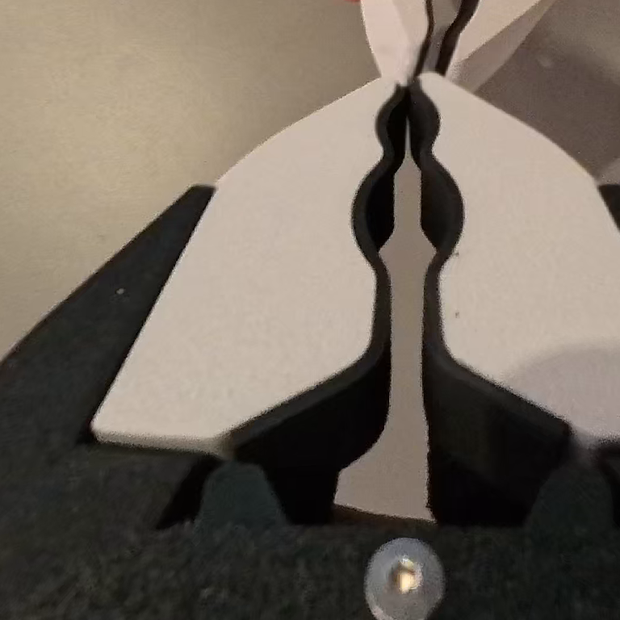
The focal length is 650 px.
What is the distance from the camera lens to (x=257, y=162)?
99mm

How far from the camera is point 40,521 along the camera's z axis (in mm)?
68

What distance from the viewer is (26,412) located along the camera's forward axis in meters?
0.076

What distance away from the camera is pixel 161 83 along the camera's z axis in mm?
292

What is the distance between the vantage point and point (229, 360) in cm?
7.7
